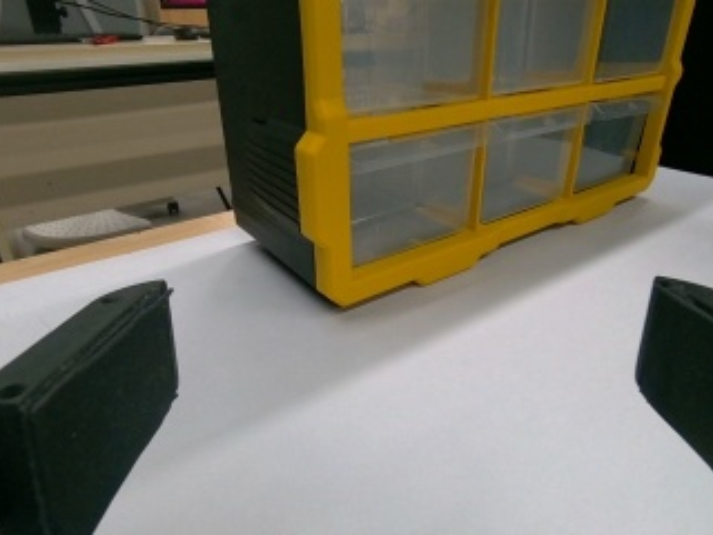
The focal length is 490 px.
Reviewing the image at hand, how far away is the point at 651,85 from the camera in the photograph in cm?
43.5

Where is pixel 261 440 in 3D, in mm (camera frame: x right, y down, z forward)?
(-43, 79, 221)

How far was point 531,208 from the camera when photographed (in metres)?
0.41

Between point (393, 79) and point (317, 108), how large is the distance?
5.9cm

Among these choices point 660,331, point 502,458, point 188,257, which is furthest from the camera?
point 188,257

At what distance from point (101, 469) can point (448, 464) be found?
0.17m

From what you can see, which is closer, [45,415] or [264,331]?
[45,415]

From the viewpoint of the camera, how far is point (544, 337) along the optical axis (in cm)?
28.8

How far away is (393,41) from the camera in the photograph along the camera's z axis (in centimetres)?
27.0

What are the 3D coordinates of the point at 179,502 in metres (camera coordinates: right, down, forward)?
(-0.071, 0.094, 0.192)

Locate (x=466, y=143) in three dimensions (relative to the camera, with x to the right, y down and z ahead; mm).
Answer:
(72, -81, 317)

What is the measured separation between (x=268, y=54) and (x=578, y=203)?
29.6cm

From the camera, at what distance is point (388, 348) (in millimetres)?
281

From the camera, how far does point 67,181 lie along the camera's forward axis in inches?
52.39

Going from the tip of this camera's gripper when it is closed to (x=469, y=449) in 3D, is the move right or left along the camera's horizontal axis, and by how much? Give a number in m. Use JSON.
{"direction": "right", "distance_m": 0.041}

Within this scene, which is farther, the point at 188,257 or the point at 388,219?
the point at 188,257

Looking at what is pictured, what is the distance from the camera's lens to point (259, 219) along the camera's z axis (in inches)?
13.97

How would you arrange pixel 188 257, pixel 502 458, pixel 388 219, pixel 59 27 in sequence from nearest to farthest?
pixel 502 458 → pixel 388 219 → pixel 188 257 → pixel 59 27

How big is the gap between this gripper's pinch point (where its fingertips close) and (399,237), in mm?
222

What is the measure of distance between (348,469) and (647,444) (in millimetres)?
134

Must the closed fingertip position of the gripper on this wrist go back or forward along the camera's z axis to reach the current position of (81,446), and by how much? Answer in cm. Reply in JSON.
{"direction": "back", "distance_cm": 4.9}

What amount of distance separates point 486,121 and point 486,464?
0.22 m

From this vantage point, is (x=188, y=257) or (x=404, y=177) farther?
(x=188, y=257)

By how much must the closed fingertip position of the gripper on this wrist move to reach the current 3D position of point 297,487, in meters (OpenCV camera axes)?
(-0.034, 0.083, 0.085)

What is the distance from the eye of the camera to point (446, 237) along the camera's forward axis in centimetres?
35.5

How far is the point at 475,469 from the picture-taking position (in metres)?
0.20

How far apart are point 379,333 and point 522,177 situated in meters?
0.19
